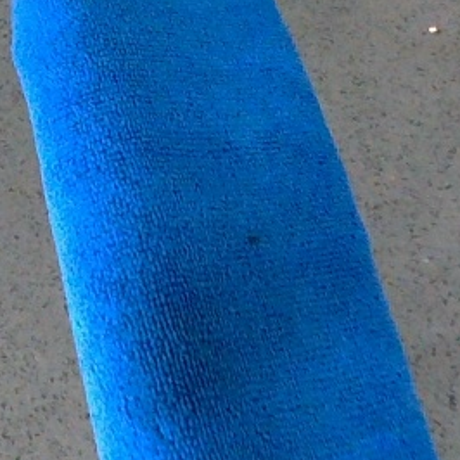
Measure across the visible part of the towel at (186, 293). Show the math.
Real span ≈ 9.9 cm
Edges: (74, 327), (367, 239)
Apparent span = √((367 - 74)² + (327 - 239)²) = 306 px
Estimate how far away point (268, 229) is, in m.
0.209
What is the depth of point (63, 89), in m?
0.224
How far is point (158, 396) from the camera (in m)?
0.186
